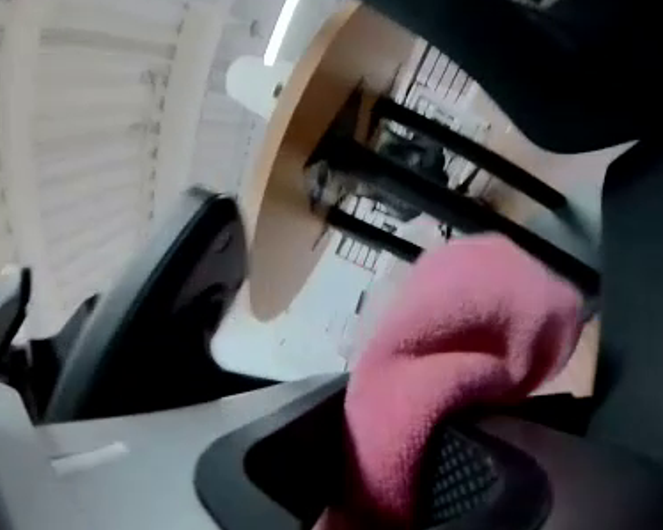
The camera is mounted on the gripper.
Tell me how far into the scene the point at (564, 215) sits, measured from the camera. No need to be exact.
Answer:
65cm.
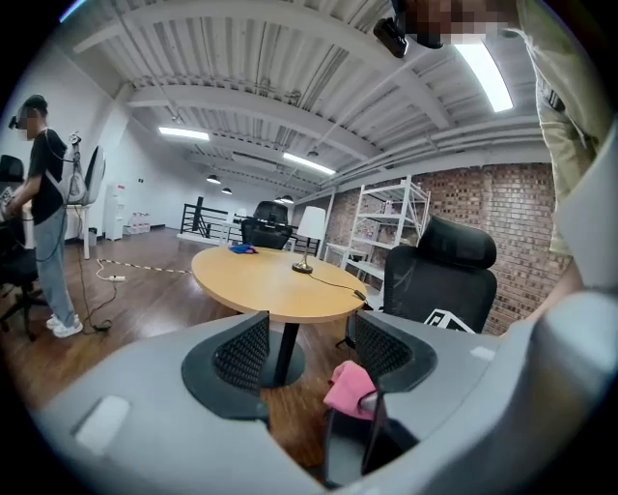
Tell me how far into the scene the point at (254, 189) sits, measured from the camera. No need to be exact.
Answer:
491cm.
